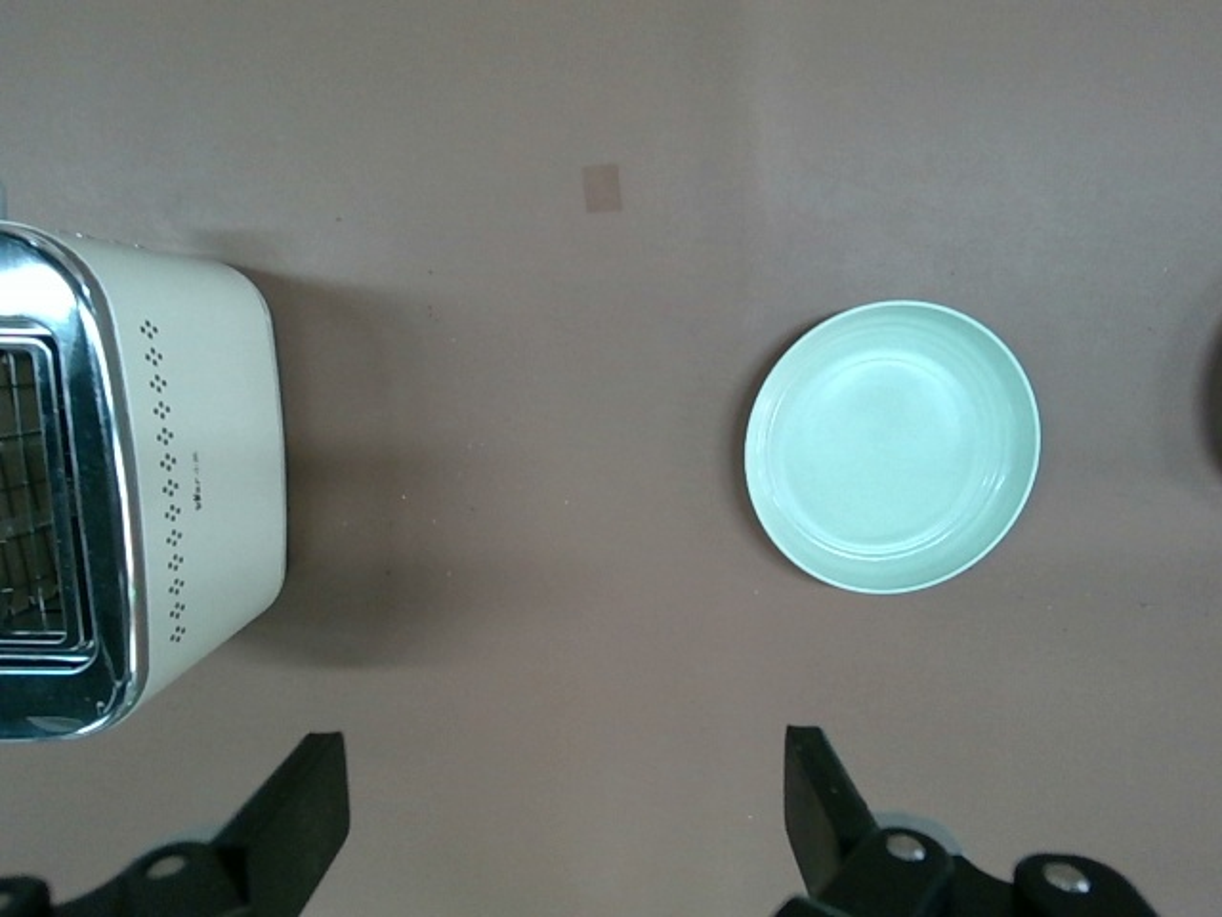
- Is the pale mint-green plate at [892, 428] less broad than 10cm?
= no
- Moving the pale mint-green plate at [892, 428] toward the toaster: is that a move to the left or to the right in this view?
= left
